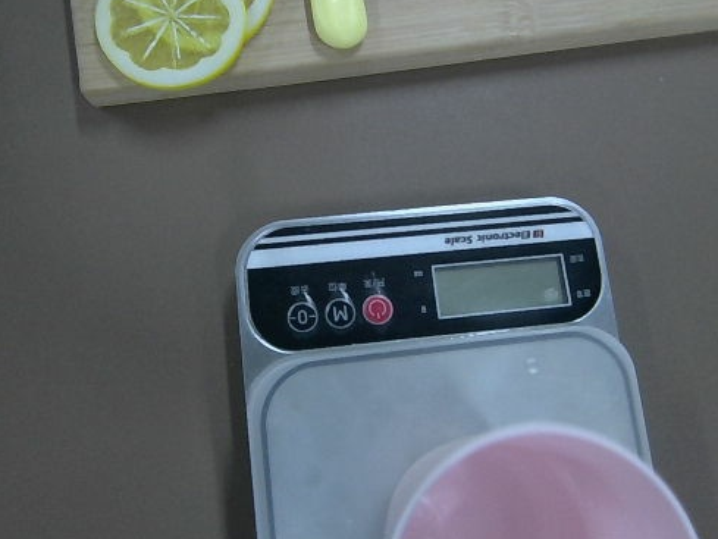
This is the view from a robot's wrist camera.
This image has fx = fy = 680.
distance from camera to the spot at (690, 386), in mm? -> roughly 292 mm
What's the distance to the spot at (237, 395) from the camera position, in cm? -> roughly 27.4 cm
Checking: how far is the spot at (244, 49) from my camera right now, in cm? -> roughly 27.9 cm
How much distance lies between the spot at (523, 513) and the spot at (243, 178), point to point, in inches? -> roughly 6.7 in
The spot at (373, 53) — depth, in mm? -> roughly 286 mm
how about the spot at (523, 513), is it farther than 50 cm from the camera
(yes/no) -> no
